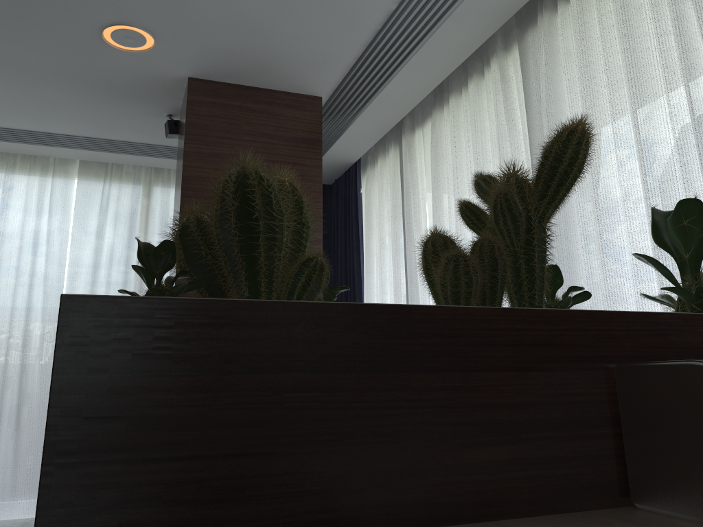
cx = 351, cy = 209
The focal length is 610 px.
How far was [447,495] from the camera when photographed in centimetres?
57

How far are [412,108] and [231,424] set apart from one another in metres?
3.48

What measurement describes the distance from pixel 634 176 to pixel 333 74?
5.80ft

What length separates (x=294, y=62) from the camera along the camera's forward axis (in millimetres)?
3285

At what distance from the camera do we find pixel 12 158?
4551mm

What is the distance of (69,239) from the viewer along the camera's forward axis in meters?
4.76

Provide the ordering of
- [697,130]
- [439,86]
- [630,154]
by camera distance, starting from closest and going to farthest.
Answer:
[697,130], [630,154], [439,86]

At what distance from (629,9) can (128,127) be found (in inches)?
123

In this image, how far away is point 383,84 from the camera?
11.6ft

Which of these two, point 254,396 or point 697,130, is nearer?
point 254,396

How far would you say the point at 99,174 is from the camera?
477 cm

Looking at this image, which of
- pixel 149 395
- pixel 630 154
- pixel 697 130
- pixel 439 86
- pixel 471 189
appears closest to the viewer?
pixel 149 395

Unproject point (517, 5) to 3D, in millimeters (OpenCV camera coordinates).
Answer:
(768, -947, 2811)

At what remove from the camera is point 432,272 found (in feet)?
2.48

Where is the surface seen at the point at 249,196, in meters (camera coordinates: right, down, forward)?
(-0.10, -0.01, 0.61)

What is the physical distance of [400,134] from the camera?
14.0 feet

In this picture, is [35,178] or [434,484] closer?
[434,484]

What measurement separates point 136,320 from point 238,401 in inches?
4.4

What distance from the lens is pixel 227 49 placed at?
314cm

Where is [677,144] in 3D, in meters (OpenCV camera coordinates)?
(1.09, -0.22, 2.03)

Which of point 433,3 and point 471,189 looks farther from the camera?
point 471,189

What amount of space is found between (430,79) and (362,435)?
312cm

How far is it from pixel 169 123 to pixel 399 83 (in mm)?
1491
